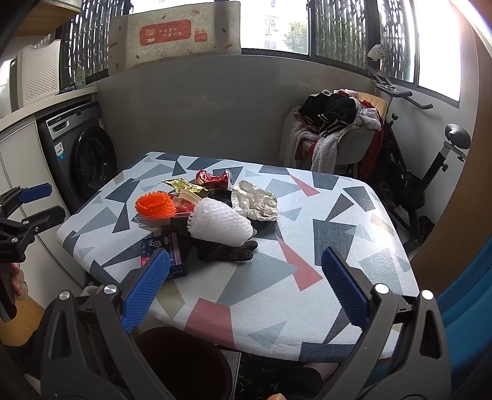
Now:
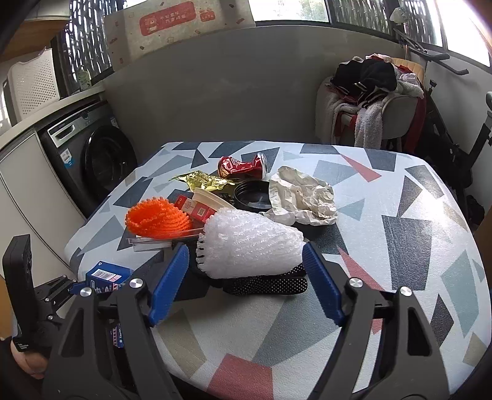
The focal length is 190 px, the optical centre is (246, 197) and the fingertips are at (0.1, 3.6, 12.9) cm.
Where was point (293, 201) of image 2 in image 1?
[247, 203]
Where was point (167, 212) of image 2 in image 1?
[167, 201]
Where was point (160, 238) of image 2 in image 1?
[161, 217]
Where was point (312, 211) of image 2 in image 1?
[260, 211]
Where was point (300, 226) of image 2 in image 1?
[250, 219]
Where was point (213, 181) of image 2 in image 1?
[193, 186]
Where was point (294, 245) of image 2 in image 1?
[246, 225]
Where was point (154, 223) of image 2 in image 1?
[158, 206]
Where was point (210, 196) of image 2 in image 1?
[192, 195]
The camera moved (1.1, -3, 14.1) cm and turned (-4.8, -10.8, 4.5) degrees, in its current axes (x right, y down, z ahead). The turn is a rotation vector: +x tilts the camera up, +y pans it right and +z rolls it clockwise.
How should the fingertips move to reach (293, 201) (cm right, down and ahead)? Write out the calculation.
Same point in image 1: (247, 203)
Lens distortion: too large to triangulate
Depth: about 28.4 cm
Right of the camera: about 7.2 cm
Down from the camera: about 0.6 cm
From the fingertips = (right, down, depth) - fingertips = (7.2, 0.6, 28.4) - (0.1, 3.6, 12.9) = (7.1, -3.0, 15.5) cm
Between the fingers? no
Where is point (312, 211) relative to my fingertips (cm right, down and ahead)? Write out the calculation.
Same point in image 1: (260, 211)
Lens distortion: small
Corrected for the turn = (260, 211) rotated by (4.8, 10.8, -4.5) degrees = (297, 193)
Disparity in y = 193 - 211 = -18 px
Pixels from centre = 193 - 197 = -4 px
Depth = (focal length * move down - pixels from centre * move ahead) / disparity = (190 * (-3) - (-4) * 14.1) / (-18) = (-570 - (-56.4)) / (-18) = -513.6 / (-18) = 28.5 cm
Right of the camera: about 10.5 cm
Down from the camera: about 2.2 cm
From the fingertips = (right, down, depth) - fingertips = (10.5, 2.2, 28.5) - (0.1, 3.6, 12.9) = (10.4, -1.4, 15.6) cm
Between the fingers? no
